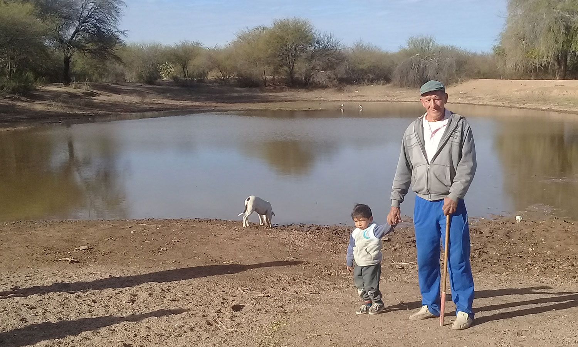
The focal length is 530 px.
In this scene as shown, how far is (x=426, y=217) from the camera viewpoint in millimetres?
3977

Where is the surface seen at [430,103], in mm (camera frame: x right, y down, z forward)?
(1023, -507, 3844)

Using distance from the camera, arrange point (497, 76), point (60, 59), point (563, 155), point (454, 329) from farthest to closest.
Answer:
point (497, 76)
point (60, 59)
point (563, 155)
point (454, 329)

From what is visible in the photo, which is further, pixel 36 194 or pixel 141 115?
pixel 141 115

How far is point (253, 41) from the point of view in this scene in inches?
2228

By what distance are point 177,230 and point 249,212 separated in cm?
110

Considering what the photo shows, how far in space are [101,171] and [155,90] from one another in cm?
2935

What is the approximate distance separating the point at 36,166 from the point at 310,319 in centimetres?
1212

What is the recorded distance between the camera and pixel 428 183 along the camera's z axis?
3.89 metres

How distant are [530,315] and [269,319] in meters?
2.04

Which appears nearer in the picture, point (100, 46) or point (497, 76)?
point (100, 46)

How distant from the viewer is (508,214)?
9133 mm

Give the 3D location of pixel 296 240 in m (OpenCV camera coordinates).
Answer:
(0.10, 0.91, 7.32)

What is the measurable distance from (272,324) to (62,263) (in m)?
3.27

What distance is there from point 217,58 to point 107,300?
2072 inches

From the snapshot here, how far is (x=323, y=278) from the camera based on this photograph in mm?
5629

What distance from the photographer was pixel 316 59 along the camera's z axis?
52.6m

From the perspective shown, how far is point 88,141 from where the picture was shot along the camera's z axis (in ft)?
63.1

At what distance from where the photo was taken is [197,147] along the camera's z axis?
59.9 ft

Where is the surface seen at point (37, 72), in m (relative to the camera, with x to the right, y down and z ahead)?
(-16.16, -6.51, 34.34)

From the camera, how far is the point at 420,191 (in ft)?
12.9

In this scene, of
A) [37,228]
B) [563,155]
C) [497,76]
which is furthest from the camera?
[497,76]

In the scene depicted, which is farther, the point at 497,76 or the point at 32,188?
the point at 497,76
